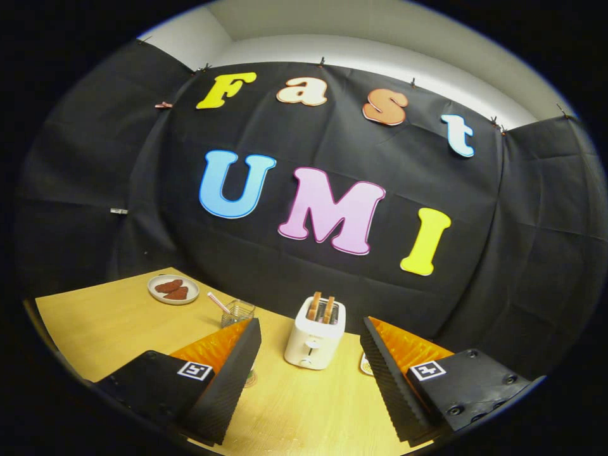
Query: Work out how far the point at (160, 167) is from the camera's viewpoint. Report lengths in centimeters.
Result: 87.7 cm
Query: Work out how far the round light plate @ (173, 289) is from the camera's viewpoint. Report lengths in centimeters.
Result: 64.5 cm
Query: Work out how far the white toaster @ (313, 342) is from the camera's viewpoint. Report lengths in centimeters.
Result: 40.0 cm
